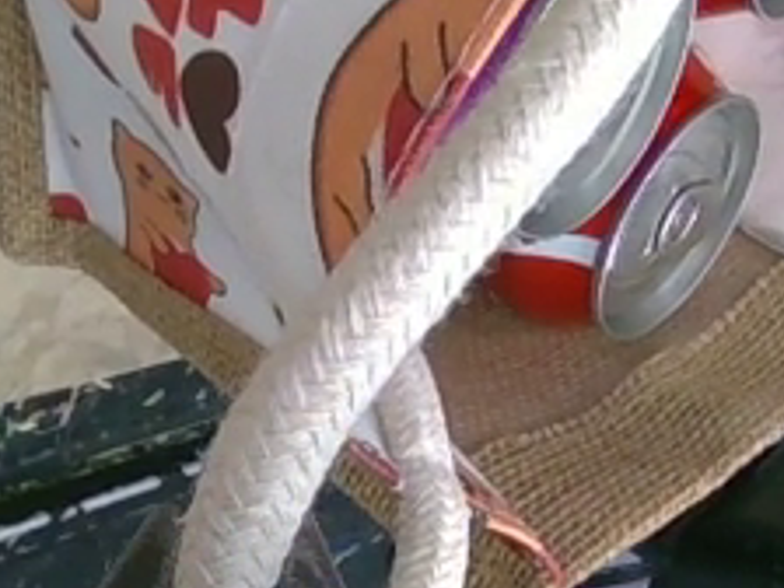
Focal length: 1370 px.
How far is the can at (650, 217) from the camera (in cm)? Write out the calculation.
Physical span: about 5.8 cm
Opposite edges: (552, 320), (754, 111)
Apparent span = sqrt((754 - 552)^2 + (320 - 111)^2) = 291 px
Distance from the camera = focal length * physical span / apparent span = 1370 * 5.8 / 291 = 27.3 cm
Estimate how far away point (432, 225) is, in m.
0.104
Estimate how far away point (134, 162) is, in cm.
26.9
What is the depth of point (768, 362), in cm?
27.9
